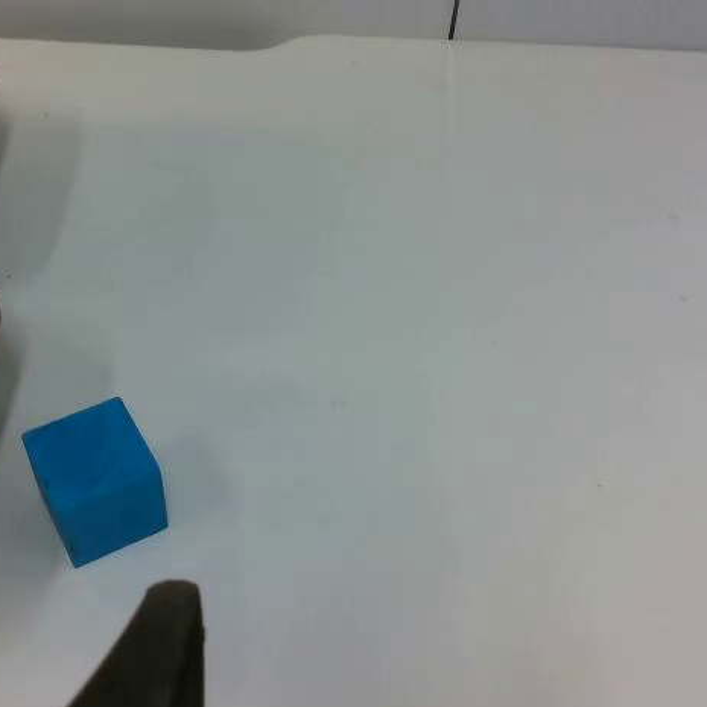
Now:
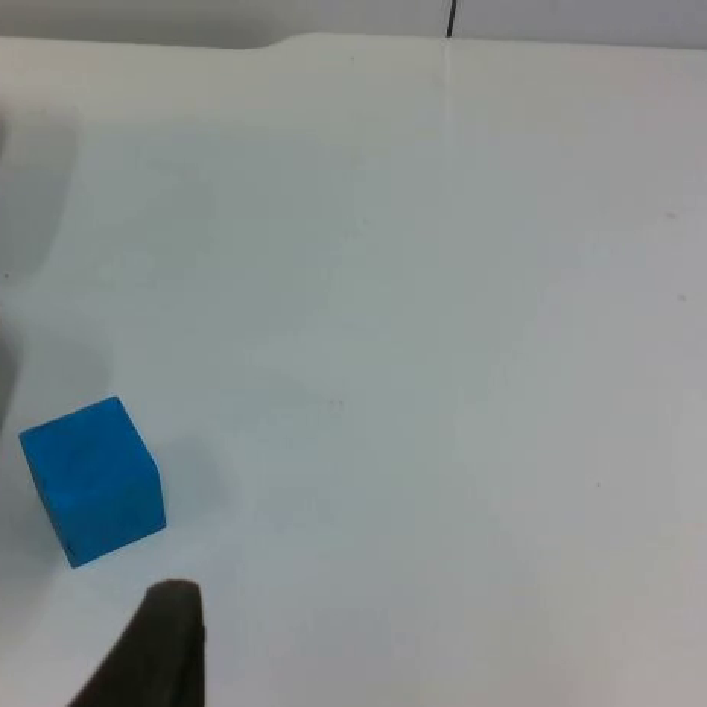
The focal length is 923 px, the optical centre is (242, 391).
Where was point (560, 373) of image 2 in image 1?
[561, 374]
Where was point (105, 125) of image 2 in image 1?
[108, 126]
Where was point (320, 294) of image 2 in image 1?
[321, 295]
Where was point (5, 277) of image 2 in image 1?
[7, 278]
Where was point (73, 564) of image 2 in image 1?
[75, 565]
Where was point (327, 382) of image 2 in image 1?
[329, 383]
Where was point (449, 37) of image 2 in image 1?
[450, 39]
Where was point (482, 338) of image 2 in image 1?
[484, 339]
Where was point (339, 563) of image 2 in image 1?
[341, 564]
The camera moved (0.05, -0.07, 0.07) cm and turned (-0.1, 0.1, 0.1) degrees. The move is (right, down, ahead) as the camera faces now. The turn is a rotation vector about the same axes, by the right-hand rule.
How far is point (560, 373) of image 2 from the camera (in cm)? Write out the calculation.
Match in image 1: (561, 374)
Lens distortion: small
With the camera's turn undone = (561, 374) rotated by (0.1, -0.1, -0.1) degrees = (559, 372)
Parallax in x = 559 - 560 = -1 px, too small to triangulate
Depth by eye ≈ 50.7 cm
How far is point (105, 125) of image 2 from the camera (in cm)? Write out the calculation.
Match in image 1: (108, 126)
Lens distortion: small
With the camera's turn undone = (108, 126) rotated by (0.1, -0.1, -0.1) degrees = (106, 124)
Parallax in x = 106 - 105 = 1 px, too small to triangulate
Depth by eye ≈ 65.7 cm
